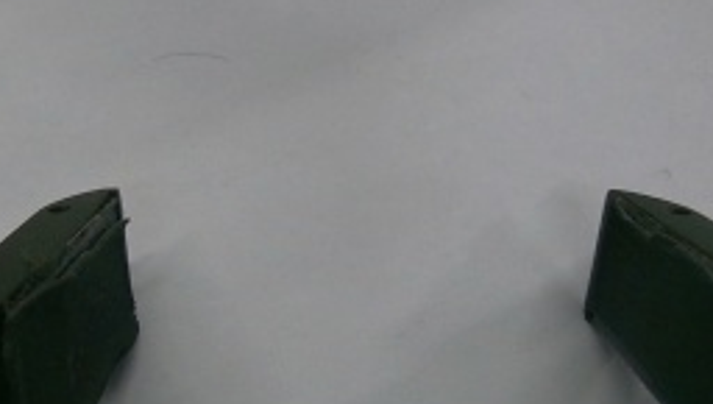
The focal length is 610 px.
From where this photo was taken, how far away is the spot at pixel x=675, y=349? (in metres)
0.08
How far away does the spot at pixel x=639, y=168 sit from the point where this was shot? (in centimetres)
12
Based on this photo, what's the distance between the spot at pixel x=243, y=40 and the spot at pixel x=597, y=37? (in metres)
0.08
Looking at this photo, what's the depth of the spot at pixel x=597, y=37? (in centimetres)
14
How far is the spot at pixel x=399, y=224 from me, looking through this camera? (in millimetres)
112
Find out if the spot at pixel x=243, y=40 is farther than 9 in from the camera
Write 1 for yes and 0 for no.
0
